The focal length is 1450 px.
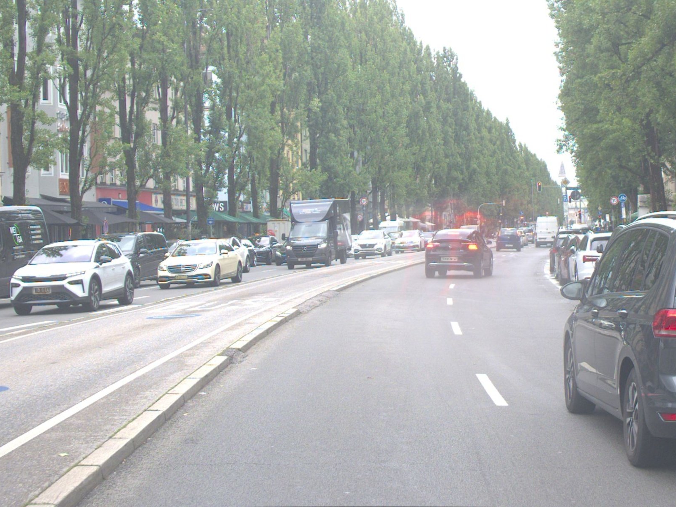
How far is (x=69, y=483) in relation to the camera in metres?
8.35

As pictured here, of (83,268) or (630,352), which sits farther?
(83,268)

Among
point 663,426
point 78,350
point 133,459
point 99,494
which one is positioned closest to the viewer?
point 99,494

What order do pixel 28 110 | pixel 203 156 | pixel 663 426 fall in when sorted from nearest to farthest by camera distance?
pixel 663 426, pixel 28 110, pixel 203 156

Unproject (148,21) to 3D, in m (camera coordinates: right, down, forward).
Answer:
(-8.63, -10.50, 66.17)

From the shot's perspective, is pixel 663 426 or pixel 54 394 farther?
pixel 54 394

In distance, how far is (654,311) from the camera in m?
8.94

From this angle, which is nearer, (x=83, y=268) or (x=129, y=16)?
(x=83, y=268)

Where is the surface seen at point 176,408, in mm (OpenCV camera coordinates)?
(-1308, 1251, 11761)

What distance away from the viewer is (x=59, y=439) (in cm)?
1014

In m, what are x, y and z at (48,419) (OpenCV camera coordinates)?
(-2.23, 1.27, 11.19)

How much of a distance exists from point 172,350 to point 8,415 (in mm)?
6270

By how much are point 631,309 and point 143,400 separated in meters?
5.21

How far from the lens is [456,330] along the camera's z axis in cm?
2225

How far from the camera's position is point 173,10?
7296cm

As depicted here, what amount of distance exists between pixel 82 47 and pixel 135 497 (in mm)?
57799

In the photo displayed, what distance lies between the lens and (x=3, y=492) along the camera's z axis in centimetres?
809

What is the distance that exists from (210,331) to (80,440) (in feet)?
36.2

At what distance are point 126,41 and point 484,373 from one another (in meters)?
60.0

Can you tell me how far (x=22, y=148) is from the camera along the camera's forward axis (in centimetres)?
7317

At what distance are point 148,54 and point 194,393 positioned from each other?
205ft

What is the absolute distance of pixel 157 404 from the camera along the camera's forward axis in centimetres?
1207

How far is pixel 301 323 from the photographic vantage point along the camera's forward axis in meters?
23.7
